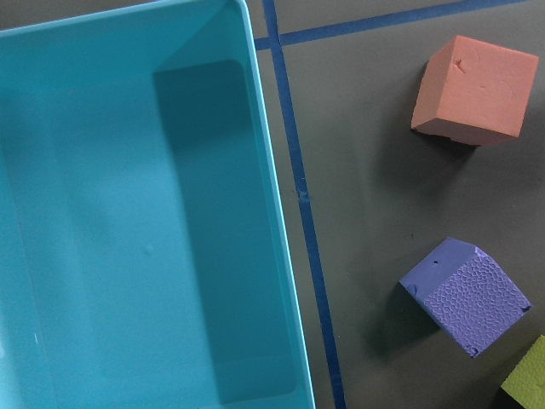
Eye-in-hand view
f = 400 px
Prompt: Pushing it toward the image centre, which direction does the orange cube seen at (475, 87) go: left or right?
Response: left

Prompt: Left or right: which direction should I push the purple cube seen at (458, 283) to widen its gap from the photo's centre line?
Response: right

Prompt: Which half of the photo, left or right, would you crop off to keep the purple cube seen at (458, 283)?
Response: left

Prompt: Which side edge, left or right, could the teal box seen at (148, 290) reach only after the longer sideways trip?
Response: right

